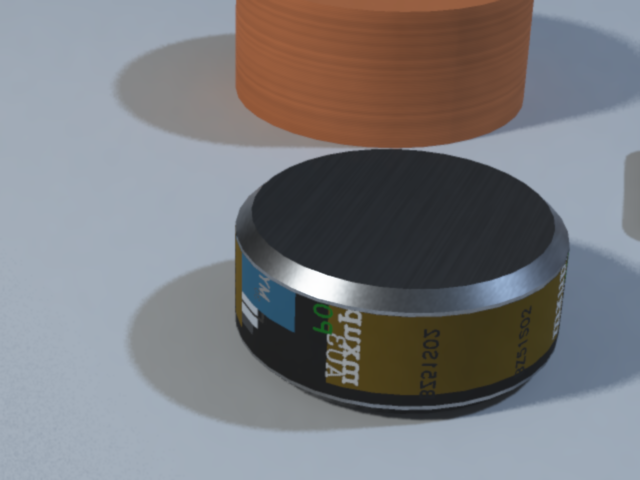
[request] Is it the surface at (178, 294) or the surface at (637, 448) that's closer to the camera?
[reply] surface at (637, 448)
[request] Of the surface at (498, 56) and the can seen at (399, 279), which is a longer way from the camera?
[reply] surface at (498, 56)
[request] Determine whether the surface at (81, 438) is located at a distance greater than 0.5 m from the camera. (Y/N)
[reply] N
[request] Could you work out the distance between the surface at (178, 294) and the can seen at (399, 279) in meters?
[reply] 0.083
[request] How far off is the surface at (352, 154) from the surface at (637, 448) in meters?
[reply] 0.113
[request] Camera-to-surface at (201, 472) range in meters?
[reply] 0.328
[request] Need to know the nearer one: the surface at (352, 154) or the surface at (322, 145).
[reply] surface at (352, 154)
